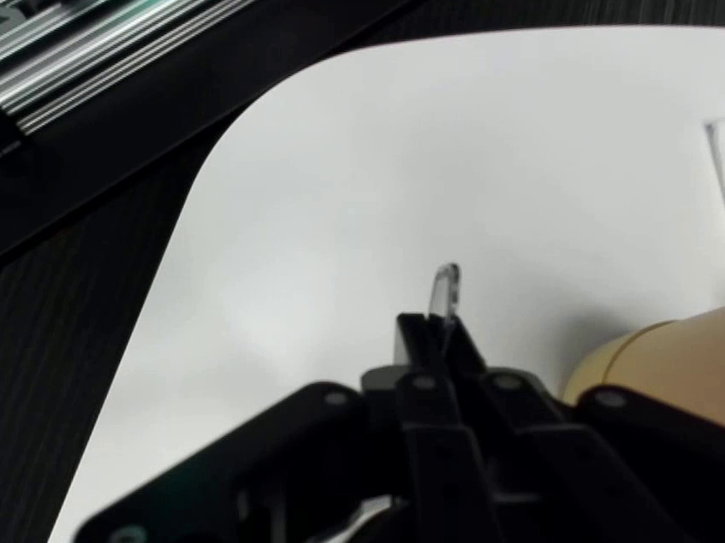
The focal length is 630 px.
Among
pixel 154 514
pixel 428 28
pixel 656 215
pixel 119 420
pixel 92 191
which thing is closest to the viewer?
pixel 154 514

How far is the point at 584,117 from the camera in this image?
1.305 ft

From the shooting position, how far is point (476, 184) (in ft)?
1.242

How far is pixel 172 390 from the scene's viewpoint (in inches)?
12.85

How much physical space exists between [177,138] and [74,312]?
0.805 metres

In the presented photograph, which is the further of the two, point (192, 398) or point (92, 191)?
point (92, 191)

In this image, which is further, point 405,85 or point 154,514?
point 405,85

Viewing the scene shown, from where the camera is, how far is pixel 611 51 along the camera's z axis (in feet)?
1.349

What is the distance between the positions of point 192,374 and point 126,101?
0.170 m

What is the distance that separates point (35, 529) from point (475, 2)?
123.9cm

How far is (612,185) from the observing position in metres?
0.388

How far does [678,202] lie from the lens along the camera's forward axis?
389mm

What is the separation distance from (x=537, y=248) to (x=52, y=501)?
3.057 feet

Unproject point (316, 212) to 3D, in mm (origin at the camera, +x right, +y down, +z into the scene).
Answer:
(-27, -34, 363)

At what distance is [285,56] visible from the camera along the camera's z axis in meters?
0.388

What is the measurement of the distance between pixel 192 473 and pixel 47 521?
105.6cm

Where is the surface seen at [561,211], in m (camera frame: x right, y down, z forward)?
(0.115, -0.035, 0.380)

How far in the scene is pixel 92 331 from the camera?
1049 mm

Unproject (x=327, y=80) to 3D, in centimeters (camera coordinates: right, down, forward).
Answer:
(-2.2, -11.6, 38.5)

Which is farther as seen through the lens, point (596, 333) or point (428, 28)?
point (428, 28)

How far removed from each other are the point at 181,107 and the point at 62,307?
0.813 metres

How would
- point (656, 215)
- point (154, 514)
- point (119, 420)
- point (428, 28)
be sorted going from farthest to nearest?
point (428, 28) > point (656, 215) > point (119, 420) > point (154, 514)

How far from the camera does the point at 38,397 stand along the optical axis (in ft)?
3.316
